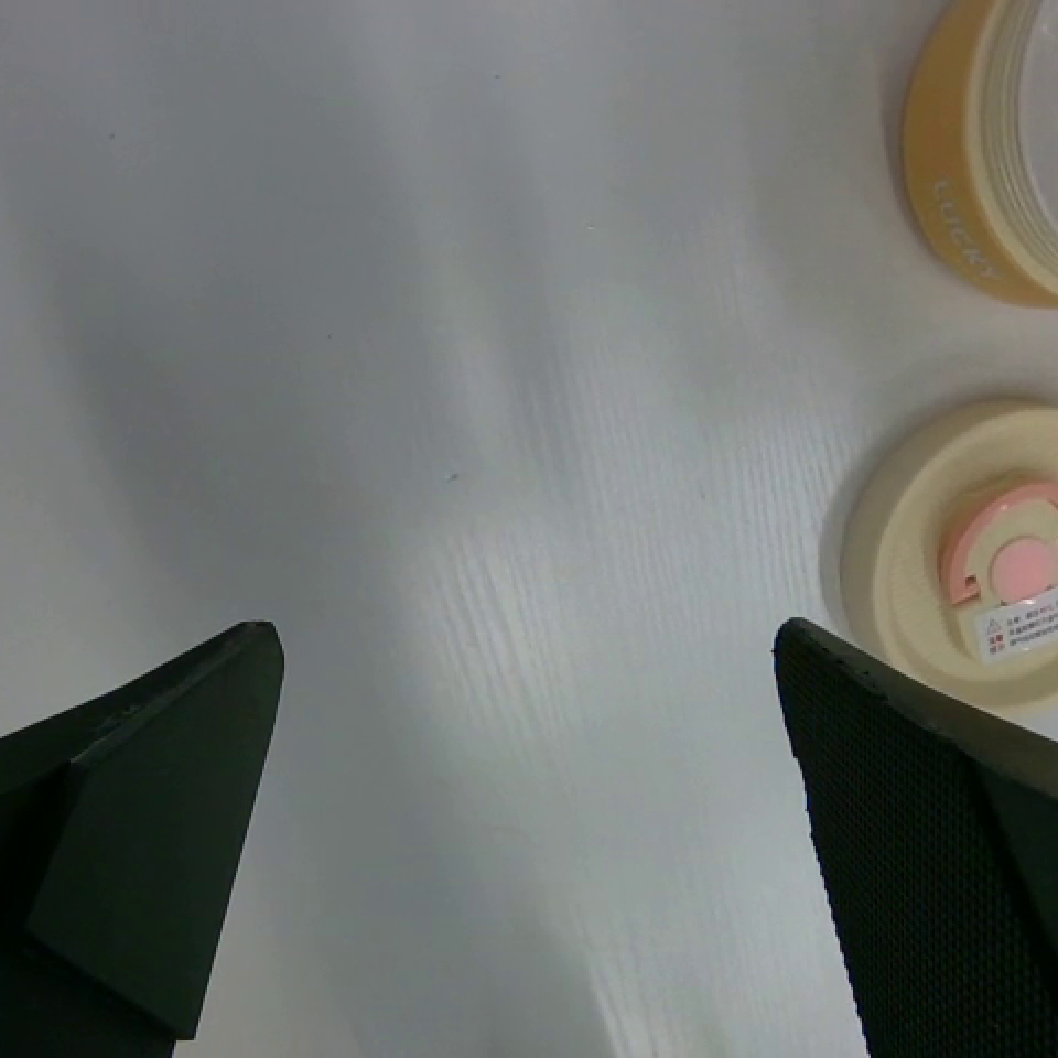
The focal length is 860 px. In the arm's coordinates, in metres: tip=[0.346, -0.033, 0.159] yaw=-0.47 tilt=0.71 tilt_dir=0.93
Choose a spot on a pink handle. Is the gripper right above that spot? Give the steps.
Pink handle: at (959, 585)
Where the gripper would land: (464, 517)
Gap right in the image ≈ 0.172 m
Gap up in the image ≈ -0.027 m
Image right, in the arm's axes = (cos(yaw), sin(yaw)) = (cos(-0.47), sin(-0.47)) = (0.892, -0.453)
Image up, in the arm's axes = (-sin(yaw), cos(yaw)) = (0.453, 0.892)
Move = gap right × image right + gap up × image up = 0.172 × (0.892, -0.453) + (-0.027) × (0.453, 0.892) = (0.141, -0.102) m
Goal = tip + move = (0.346, -0.033) + (0.141, -0.102) = (0.487, -0.135) m
Distance to move = √(0.141² + (-0.102)²) = 0.174 m
Lined up (within 0.02 m)? 0.174 ≥ 0.02, so no
